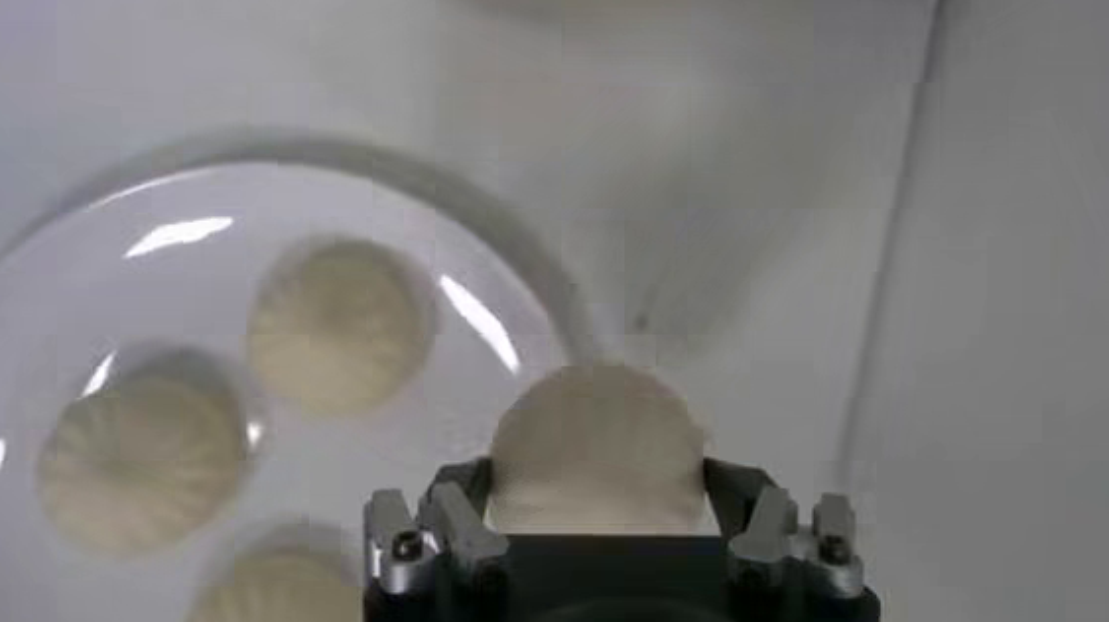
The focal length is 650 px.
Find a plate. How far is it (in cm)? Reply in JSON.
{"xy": [134, 280], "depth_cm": 32.6}
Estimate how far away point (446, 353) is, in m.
0.367
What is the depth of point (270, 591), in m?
0.349
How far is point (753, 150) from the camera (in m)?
0.421
